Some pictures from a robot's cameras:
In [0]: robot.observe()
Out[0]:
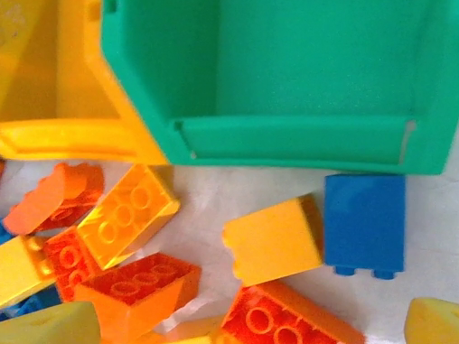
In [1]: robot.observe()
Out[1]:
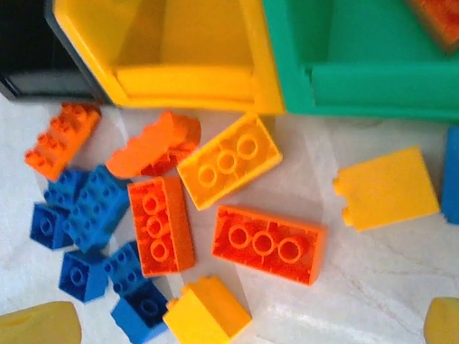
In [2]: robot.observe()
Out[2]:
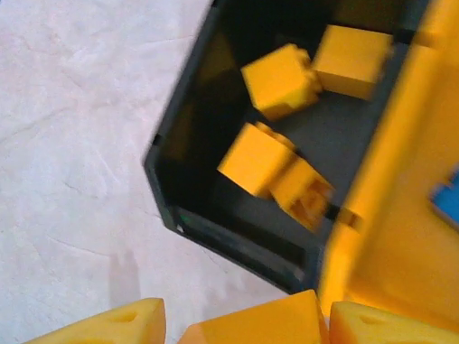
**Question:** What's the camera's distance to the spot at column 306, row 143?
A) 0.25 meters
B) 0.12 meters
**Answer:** A

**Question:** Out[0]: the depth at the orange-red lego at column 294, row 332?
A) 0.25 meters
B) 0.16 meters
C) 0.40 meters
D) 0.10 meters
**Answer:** B

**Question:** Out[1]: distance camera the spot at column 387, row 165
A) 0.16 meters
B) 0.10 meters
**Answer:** A

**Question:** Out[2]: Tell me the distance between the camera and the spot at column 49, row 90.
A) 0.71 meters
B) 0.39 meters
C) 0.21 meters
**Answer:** B

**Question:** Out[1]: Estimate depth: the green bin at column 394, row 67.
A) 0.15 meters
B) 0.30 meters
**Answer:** A

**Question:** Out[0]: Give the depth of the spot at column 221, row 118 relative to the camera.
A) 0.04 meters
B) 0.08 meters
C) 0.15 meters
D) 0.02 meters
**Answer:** C

